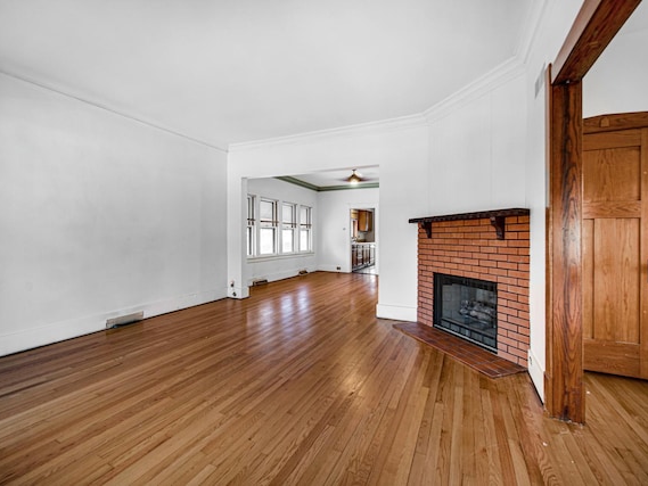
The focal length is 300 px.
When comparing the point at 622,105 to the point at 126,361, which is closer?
the point at 622,105

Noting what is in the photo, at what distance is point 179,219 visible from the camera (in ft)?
14.8

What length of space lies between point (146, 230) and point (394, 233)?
3.37 meters

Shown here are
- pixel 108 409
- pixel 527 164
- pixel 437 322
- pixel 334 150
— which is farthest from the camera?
pixel 334 150

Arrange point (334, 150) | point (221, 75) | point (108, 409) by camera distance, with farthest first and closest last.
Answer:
point (334, 150), point (221, 75), point (108, 409)

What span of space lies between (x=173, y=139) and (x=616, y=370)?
5566mm

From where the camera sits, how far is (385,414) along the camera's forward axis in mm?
1882

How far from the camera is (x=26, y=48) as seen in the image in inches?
98.5

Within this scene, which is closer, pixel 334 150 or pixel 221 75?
pixel 221 75

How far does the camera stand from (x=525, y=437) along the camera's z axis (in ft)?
5.41

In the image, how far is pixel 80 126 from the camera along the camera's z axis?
3.33 meters

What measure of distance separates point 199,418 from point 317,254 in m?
7.37

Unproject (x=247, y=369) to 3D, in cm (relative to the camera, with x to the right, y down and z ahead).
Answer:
(-65, 108, 255)

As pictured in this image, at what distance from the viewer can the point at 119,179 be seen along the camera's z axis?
3714 millimetres

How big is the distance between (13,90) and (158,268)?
236cm

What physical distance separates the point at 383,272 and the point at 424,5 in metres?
2.90

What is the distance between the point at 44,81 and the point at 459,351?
4.89 metres

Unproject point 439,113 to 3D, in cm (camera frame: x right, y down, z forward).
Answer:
(138, -156, 357)

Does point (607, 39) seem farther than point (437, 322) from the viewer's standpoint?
No

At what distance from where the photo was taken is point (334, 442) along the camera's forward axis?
1.64 m

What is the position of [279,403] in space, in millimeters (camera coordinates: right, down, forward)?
(-303, 1095, 2028)

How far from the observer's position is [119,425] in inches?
71.2

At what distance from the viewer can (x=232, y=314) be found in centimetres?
428
